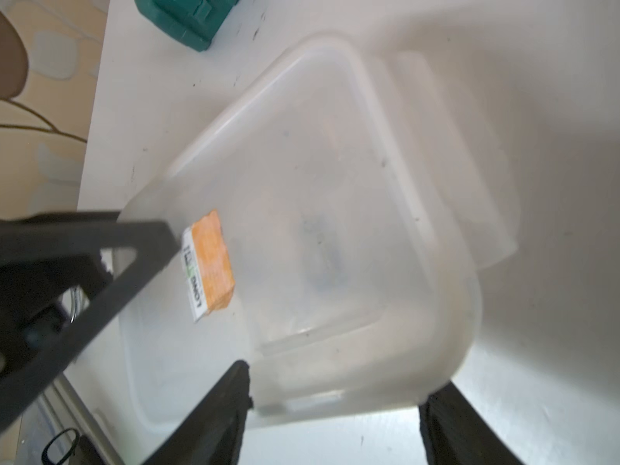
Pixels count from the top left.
> So which is further, point (217, 80) or point (332, 450)?
point (217, 80)
> So which is further, point (168, 69) or point (208, 95)?
point (168, 69)
> Find the depth of point (501, 360). Answer in cm. Just the number.
12.0
> Give me the direct distance from point (208, 95) to point (501, 360). Answer in cm. Just the number.
28.5
> What's the z-distance of point (521, 384) from the camera? Answer in cm. Just the number.
11.6
> Estimate depth: point (600, 420). Answer in cm. Just the number.
10.1
